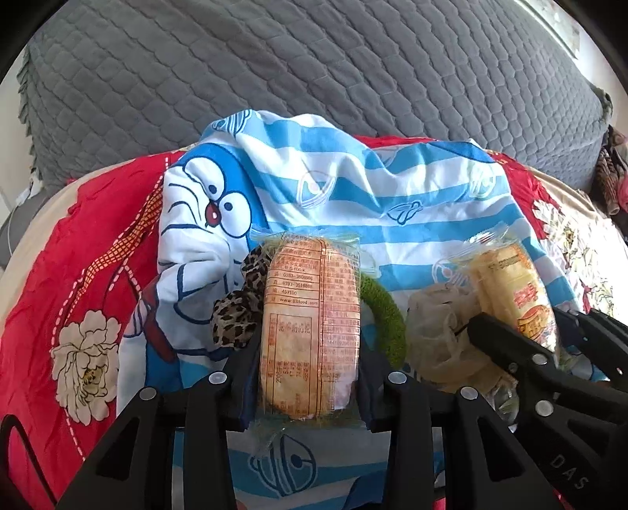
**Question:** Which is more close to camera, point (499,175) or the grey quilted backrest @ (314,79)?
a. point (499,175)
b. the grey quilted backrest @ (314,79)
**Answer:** a. point (499,175)

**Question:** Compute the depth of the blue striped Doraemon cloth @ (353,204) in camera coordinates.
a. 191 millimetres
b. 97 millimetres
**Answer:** a. 191 millimetres

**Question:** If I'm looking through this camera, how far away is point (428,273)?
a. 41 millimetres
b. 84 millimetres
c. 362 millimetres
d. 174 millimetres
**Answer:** d. 174 millimetres

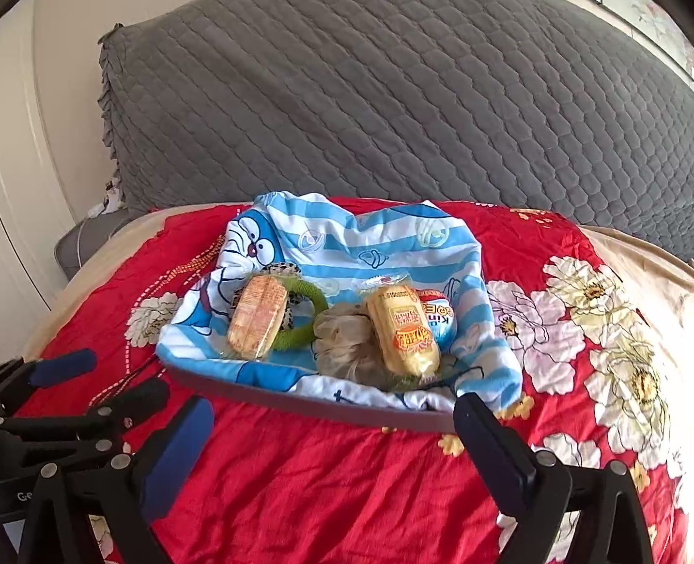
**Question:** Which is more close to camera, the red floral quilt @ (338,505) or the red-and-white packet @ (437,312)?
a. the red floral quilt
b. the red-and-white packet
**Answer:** a. the red floral quilt

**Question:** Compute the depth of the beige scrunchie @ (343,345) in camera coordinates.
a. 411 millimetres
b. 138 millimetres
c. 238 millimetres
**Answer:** c. 238 millimetres

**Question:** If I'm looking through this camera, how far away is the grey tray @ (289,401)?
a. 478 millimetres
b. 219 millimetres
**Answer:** b. 219 millimetres

